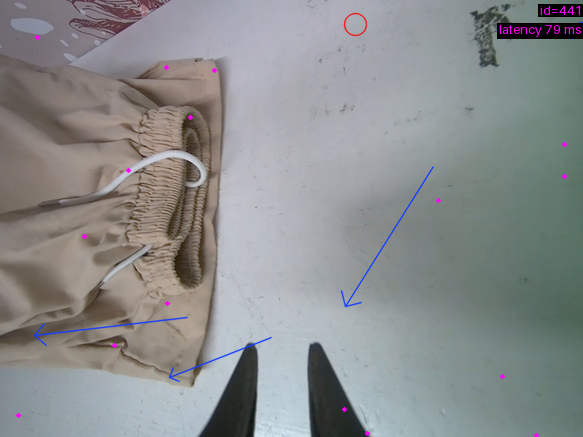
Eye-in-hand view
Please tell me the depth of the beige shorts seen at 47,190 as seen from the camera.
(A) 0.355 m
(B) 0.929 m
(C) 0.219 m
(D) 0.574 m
C
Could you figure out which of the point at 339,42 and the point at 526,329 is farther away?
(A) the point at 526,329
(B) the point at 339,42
B
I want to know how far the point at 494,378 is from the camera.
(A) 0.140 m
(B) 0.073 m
A
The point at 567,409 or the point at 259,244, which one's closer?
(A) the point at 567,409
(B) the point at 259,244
A
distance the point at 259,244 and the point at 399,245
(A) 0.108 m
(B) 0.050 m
A
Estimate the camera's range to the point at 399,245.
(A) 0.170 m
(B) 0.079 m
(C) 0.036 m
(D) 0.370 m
A
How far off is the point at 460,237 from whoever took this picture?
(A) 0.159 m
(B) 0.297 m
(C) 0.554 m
A
